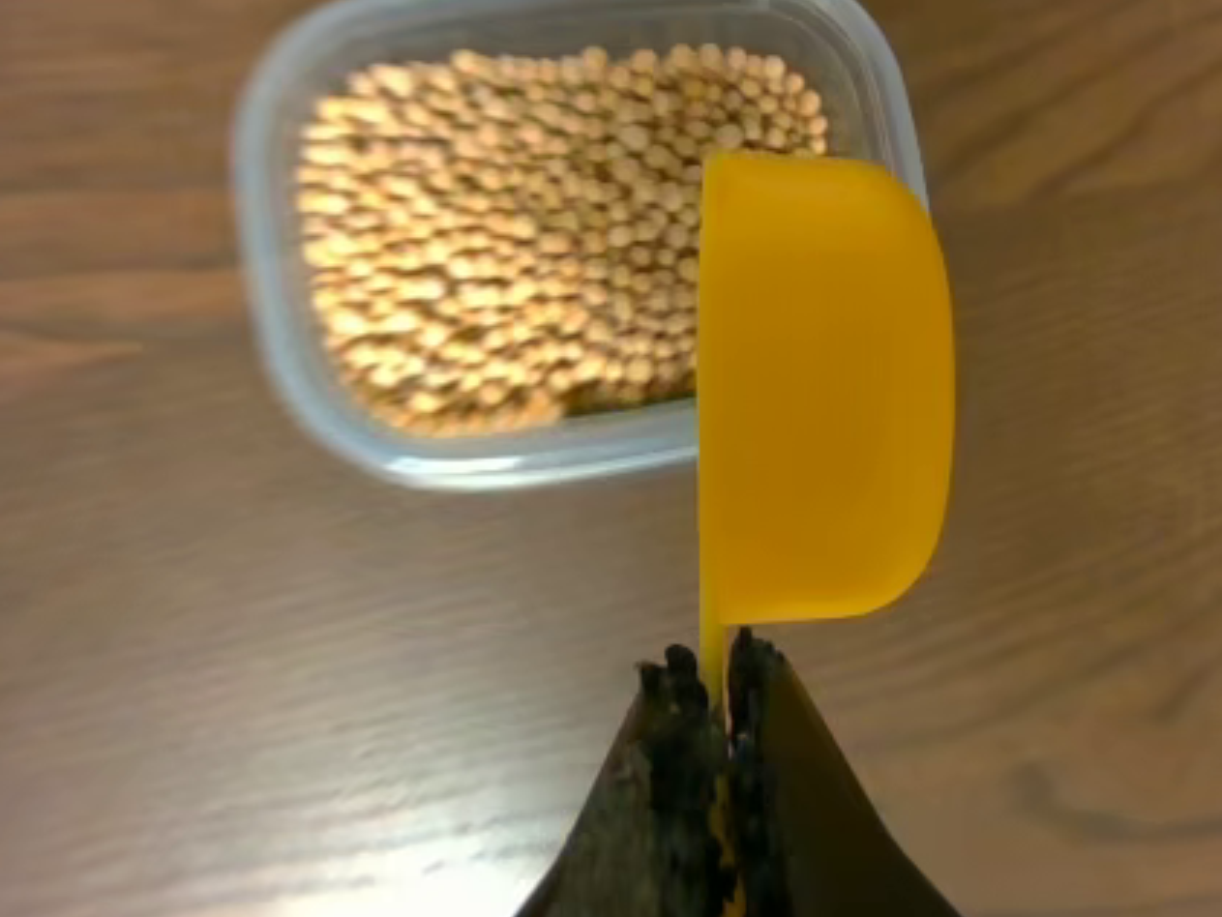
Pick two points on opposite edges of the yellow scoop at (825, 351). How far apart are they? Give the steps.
True span ≈ 5.0 cm
Edges: (825, 161), (825, 616)
Span in pixels = 616 − 161 = 455 px
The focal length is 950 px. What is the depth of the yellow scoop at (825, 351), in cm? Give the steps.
Distance = focal length × true span / span in pixels = 950 × 5.0 / 455 = 10.4 cm
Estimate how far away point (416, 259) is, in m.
0.23
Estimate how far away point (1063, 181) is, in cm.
31.9
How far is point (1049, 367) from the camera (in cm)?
31.3
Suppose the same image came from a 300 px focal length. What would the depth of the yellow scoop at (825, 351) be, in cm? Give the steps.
Distance = focal length × true span / span in pixels = 300 × 5.0 / 455 = 3.3 cm
